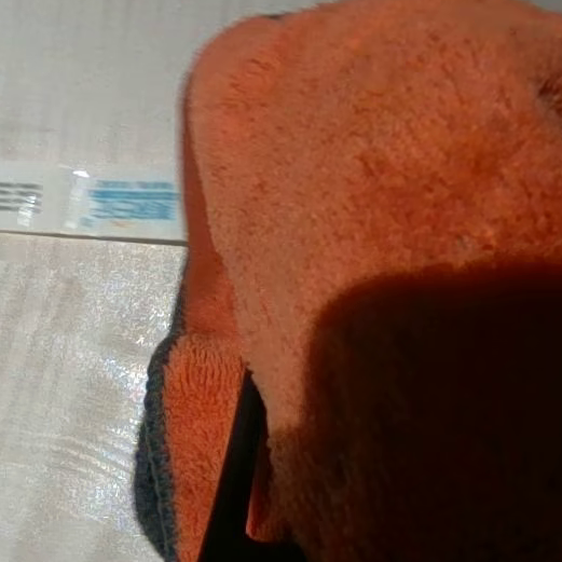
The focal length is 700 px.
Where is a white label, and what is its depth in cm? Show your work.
Location: (41, 200)
Edge pixels: (41, 234), (46, 165)
Apparent size = √((46 − 41)² + (234 − 165)²) = 69 px
True size ≈ 2.1 cm
Distance from the camera = focal length × true size ÷ apparent size = 700 × 2.1 ÷ 69 = 21.3 cm
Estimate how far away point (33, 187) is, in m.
0.20
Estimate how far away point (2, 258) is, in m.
0.20
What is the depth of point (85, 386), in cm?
19.3
